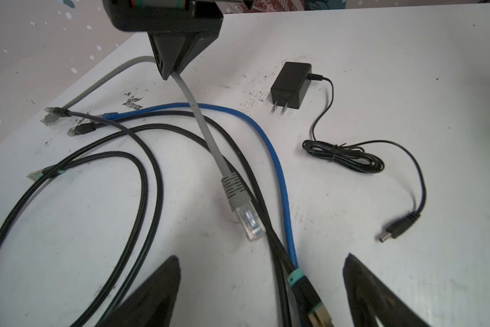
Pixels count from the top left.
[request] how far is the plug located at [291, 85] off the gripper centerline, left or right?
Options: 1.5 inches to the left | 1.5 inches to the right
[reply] 1.5 inches to the right
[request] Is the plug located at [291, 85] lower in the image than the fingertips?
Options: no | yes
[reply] no
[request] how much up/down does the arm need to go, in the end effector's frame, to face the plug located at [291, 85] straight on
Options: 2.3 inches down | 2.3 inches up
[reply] 2.3 inches up
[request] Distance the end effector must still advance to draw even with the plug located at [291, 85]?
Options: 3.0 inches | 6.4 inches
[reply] 6.4 inches
